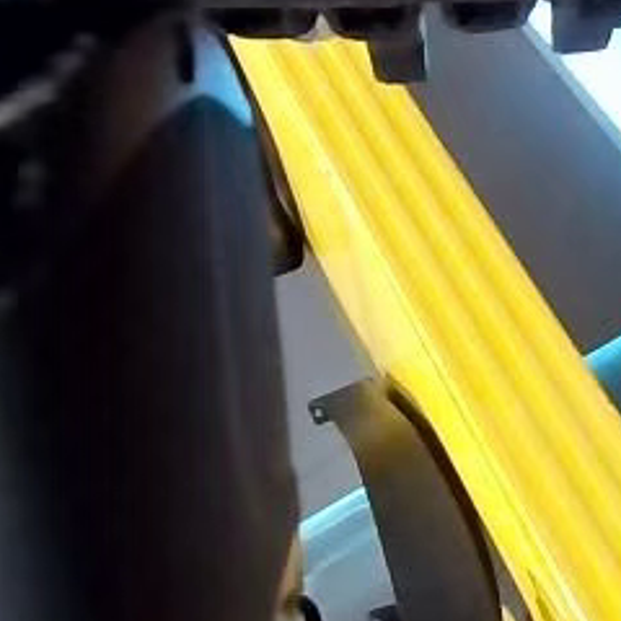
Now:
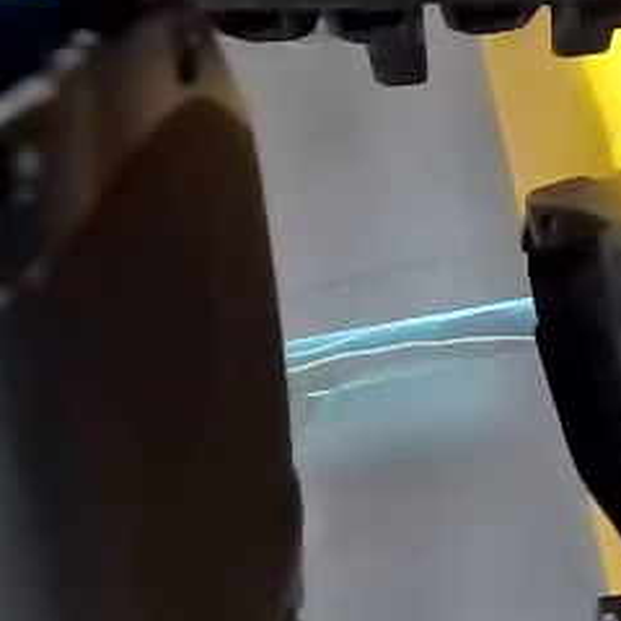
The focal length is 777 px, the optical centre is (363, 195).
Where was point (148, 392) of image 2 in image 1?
on the gripper
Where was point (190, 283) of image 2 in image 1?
on the gripper
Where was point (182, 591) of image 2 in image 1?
on the gripper
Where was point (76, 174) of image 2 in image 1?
on the gripper
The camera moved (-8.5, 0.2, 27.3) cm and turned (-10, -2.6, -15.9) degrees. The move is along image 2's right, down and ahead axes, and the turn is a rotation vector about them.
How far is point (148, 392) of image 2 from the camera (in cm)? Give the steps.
Match in image 1: it moves with the camera, so can't triangulate
Depth by eye: about 6.3 cm
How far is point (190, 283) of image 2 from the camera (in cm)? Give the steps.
Match in image 1: it moves with the camera, so can't triangulate
Depth by eye: about 6.8 cm
